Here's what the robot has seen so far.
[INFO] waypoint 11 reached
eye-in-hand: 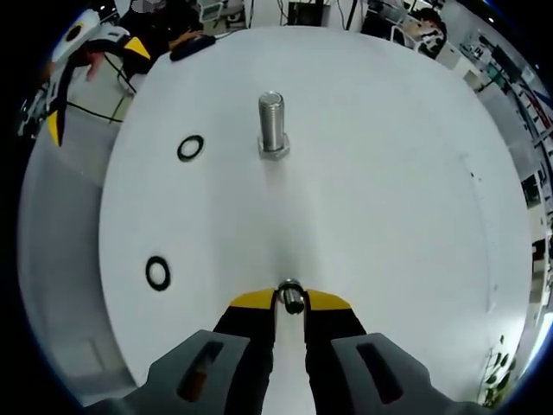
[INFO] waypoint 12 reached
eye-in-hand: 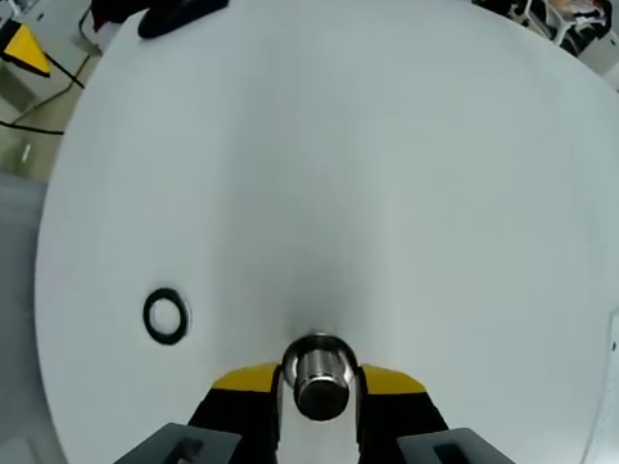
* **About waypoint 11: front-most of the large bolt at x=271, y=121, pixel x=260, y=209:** the large bolt at x=271, y=121
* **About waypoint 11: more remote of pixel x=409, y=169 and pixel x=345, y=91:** pixel x=345, y=91
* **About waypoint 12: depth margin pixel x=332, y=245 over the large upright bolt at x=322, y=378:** 3.0 in
